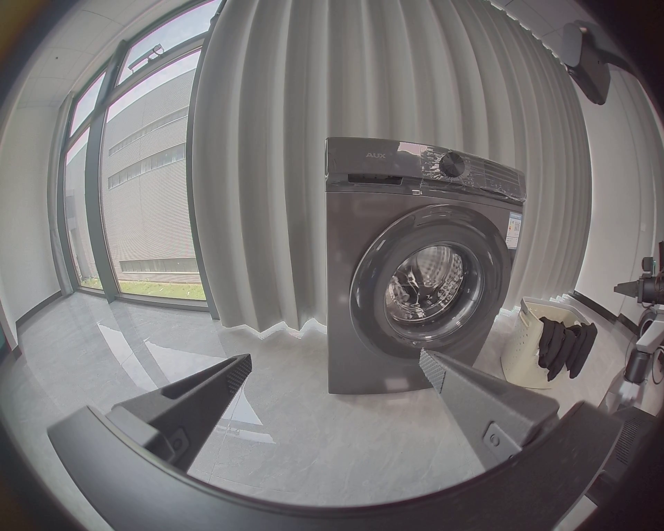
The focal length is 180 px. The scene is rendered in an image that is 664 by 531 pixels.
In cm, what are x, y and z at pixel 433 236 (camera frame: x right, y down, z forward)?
(23.5, -6.6, 37.8)

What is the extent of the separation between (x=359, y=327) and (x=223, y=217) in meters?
0.80

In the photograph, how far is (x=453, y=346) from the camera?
466 mm

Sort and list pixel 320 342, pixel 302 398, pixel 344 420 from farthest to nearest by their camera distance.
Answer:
1. pixel 320 342
2. pixel 302 398
3. pixel 344 420

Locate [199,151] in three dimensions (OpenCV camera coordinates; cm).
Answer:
(-62.8, -54.1, 64.4)

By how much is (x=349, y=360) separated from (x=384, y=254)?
1.190 ft

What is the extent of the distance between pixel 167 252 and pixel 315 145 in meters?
1.37

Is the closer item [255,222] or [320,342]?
[255,222]

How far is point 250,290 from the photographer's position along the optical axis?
857mm

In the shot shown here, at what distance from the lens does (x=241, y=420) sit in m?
0.48

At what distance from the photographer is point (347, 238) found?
0.41 meters

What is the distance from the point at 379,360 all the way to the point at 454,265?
0.38 m

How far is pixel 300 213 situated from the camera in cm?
79.8

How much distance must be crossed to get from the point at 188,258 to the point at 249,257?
2.475 feet

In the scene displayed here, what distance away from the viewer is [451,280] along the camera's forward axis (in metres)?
0.51

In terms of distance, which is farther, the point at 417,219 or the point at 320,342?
the point at 320,342

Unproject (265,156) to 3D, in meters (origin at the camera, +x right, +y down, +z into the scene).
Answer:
(-0.300, -0.501, 0.719)

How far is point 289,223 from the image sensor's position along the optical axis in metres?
0.78

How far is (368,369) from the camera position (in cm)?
54.5

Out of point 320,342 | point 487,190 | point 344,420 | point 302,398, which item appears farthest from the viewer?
point 320,342

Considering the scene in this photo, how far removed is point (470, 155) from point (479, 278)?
0.33 m

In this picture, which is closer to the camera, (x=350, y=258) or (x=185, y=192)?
(x=350, y=258)

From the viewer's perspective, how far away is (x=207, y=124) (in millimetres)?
615
